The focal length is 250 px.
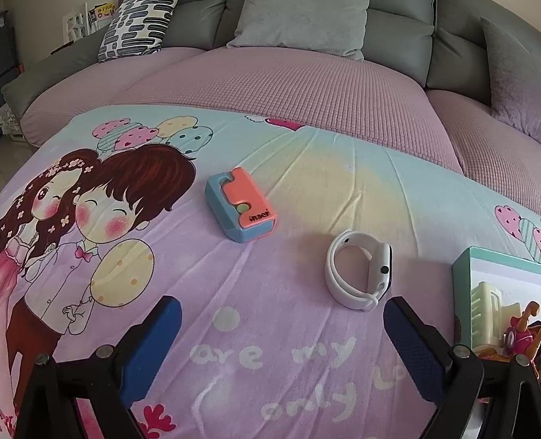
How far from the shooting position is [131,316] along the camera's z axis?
6.26 inches

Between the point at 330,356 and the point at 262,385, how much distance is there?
48 millimetres

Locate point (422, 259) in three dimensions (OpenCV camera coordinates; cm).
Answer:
(13.1, 3.4, 18.8)

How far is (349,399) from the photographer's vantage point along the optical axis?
126mm

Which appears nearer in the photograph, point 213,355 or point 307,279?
point 213,355

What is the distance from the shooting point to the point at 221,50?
0.617 meters

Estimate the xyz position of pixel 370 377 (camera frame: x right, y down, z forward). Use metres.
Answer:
(0.065, 0.105, 0.134)

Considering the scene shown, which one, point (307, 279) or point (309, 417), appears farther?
point (307, 279)

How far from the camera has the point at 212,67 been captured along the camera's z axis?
504mm

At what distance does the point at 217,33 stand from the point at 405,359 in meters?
1.090

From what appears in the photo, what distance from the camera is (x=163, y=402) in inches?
4.75

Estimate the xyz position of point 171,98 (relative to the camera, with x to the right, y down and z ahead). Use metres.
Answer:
(-0.188, -0.229, 0.413)

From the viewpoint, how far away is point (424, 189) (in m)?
0.242

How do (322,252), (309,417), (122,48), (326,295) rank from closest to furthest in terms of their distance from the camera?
(309,417)
(326,295)
(322,252)
(122,48)

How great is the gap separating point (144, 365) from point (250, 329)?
0.318 ft

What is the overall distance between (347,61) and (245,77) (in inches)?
12.38

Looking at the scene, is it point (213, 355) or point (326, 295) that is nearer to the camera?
point (213, 355)

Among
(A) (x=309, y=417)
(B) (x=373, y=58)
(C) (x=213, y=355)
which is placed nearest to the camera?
(A) (x=309, y=417)

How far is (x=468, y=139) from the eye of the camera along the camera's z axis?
1.255ft

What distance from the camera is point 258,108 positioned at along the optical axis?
14.53 inches

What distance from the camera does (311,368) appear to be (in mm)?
141

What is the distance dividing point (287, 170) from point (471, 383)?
0.768 feet

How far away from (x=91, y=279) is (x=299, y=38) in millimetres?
730
